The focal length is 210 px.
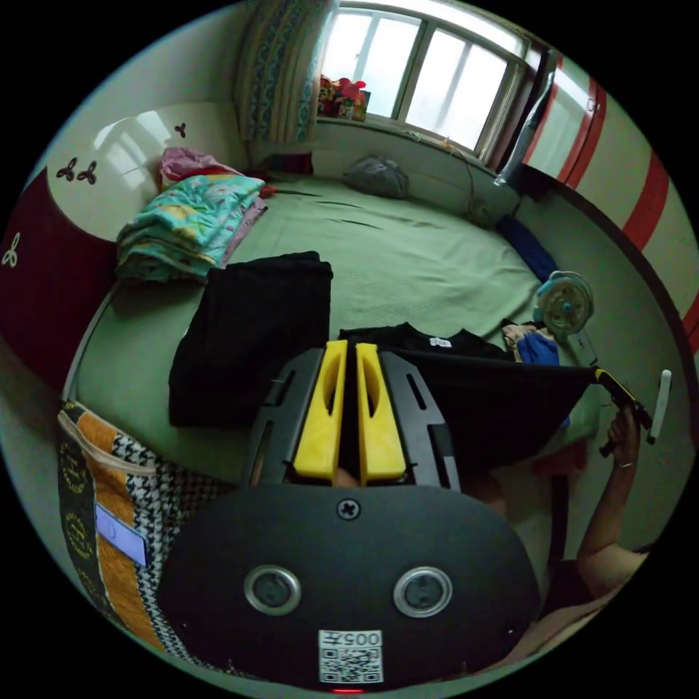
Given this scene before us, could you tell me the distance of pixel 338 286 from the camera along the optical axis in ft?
2.318

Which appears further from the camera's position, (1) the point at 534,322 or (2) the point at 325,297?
(1) the point at 534,322

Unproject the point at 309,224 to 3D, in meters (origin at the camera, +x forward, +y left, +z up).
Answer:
(0.950, 0.226, 0.693)

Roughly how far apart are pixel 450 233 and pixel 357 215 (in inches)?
28.77

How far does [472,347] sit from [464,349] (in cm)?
5.1

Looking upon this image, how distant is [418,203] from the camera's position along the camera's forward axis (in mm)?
1533

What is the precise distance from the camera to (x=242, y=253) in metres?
0.754

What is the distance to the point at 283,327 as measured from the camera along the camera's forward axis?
460 millimetres

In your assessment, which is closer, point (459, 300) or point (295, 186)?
point (459, 300)

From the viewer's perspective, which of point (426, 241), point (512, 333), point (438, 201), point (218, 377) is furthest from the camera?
point (438, 201)

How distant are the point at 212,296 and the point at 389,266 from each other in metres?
0.704

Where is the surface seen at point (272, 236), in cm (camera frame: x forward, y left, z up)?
(85.4, 38.1, 57.4)

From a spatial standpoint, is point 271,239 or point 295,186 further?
point 295,186

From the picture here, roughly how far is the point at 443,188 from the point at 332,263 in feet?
5.804

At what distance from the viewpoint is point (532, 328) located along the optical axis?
754 millimetres

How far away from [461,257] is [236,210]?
1.256 m

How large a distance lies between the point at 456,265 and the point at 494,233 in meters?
1.370

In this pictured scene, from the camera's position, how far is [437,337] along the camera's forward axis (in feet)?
2.228

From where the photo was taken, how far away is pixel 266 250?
2.588 ft

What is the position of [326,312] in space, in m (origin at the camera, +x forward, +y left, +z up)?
(0.526, 0.065, 0.111)

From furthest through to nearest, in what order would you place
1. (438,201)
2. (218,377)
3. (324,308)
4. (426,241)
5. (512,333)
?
1. (438,201)
2. (426,241)
3. (512,333)
4. (324,308)
5. (218,377)

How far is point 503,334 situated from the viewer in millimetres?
758

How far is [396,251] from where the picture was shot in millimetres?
927
